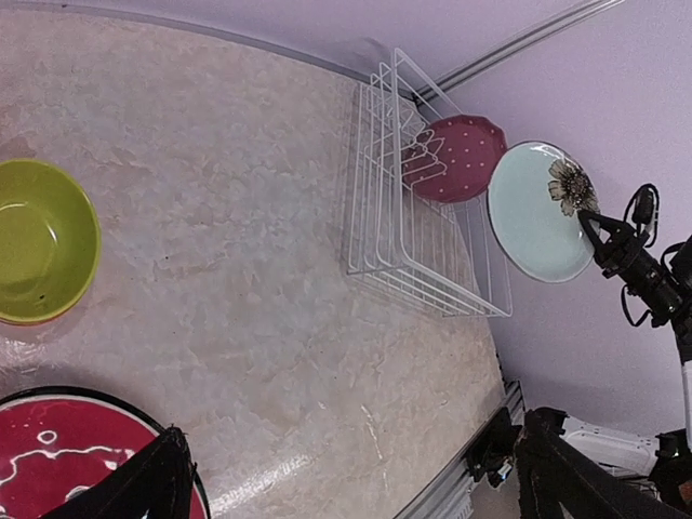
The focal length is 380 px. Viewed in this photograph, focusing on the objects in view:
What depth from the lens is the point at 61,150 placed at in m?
0.277

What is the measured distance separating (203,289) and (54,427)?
0.195 m

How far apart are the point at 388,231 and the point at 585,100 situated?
0.525 metres

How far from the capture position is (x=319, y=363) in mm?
431

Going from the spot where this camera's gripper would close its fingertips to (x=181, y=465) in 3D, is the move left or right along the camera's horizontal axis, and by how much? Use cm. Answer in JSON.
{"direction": "left", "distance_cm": 4.7}

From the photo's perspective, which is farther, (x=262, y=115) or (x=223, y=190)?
(x=262, y=115)

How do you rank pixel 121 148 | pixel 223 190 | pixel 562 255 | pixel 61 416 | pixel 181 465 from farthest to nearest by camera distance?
pixel 562 255
pixel 223 190
pixel 121 148
pixel 61 416
pixel 181 465

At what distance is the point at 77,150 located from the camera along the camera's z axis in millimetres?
290

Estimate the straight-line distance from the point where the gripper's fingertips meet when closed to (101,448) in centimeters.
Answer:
24.2

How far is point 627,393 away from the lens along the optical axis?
634mm

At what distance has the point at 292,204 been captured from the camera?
0.473m

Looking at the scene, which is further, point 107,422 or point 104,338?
point 104,338

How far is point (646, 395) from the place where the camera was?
60.4 cm

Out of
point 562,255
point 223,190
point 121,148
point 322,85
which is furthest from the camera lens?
point 322,85

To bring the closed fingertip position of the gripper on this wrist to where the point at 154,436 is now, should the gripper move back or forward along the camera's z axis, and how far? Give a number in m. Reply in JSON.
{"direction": "forward", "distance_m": 0.153}

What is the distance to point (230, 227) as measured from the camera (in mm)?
399

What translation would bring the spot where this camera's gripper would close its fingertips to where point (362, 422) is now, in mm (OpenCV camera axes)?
(18, 153, 358)

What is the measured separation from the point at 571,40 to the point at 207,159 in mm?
781

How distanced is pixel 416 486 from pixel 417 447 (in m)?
0.060

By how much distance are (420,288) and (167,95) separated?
47.0 cm

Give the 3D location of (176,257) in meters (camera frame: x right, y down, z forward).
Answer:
(-0.164, -0.002, 0.344)

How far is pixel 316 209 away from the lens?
1.639 ft

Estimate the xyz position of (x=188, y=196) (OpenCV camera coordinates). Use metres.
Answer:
(-0.164, -0.066, 0.370)

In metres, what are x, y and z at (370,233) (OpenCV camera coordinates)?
(0.035, -0.041, 0.569)

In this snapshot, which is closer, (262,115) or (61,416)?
(61,416)

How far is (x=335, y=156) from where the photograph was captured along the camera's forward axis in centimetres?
56.2

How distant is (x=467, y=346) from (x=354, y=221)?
1.106 feet
